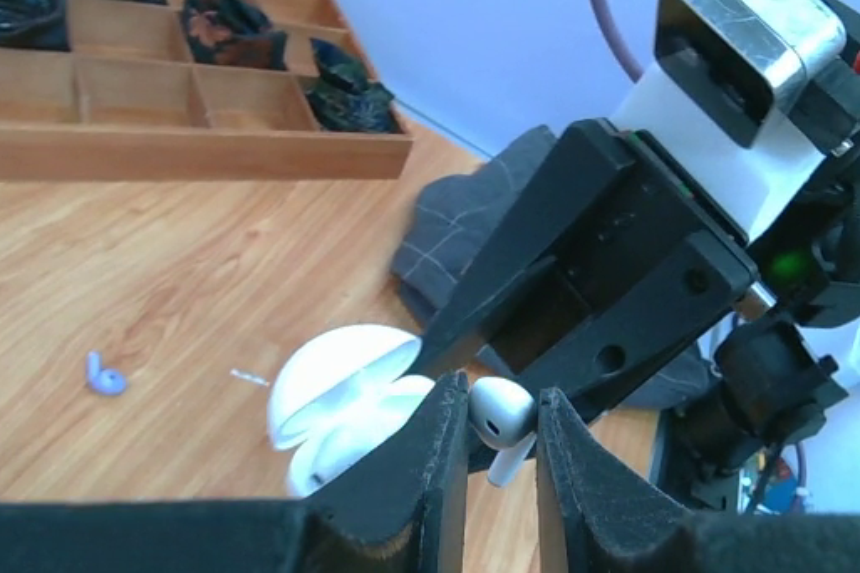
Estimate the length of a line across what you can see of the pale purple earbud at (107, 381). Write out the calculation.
Actual span: about 2.9 cm
Edge pixels: (86, 363), (120, 393)
Apparent span = sqrt((120 - 86)^2 + (393 - 363)^2) = 45 px
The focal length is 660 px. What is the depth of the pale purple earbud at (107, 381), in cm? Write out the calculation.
Distance = focal length * actual span / apparent span = 660 * 2.9 / 45 = 42.5 cm
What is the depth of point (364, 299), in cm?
52.5
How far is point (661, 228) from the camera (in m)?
0.196
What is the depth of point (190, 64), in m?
0.541
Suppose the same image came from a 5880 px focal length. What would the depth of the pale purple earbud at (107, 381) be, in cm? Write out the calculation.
Distance = focal length * actual span / apparent span = 5880 * 2.9 / 45 = 378.9 cm
